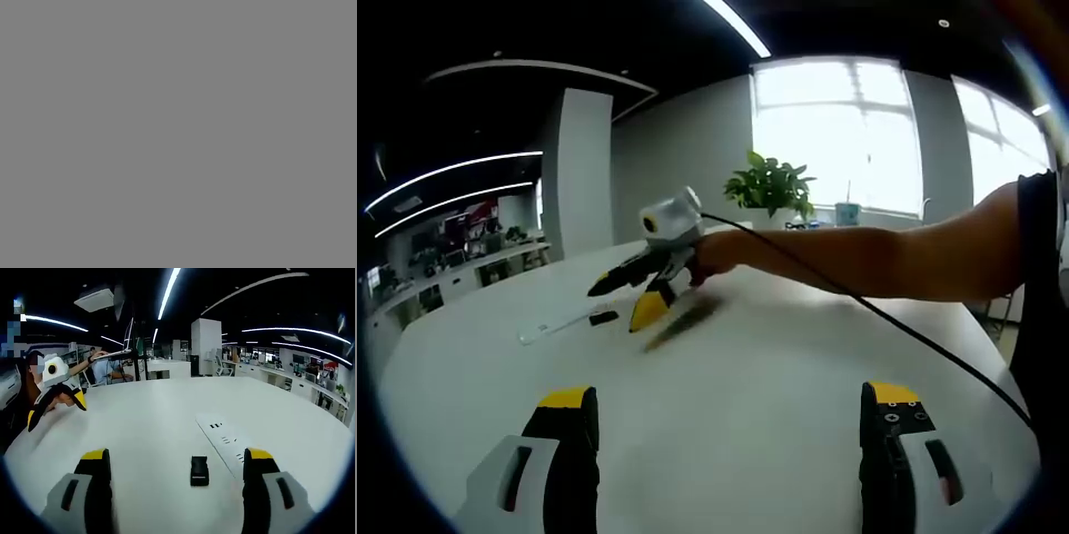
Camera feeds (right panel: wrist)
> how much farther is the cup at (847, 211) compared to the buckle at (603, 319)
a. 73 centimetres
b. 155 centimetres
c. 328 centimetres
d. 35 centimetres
d
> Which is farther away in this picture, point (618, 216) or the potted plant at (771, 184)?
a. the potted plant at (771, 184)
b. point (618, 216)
b
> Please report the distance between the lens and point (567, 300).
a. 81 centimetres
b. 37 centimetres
b
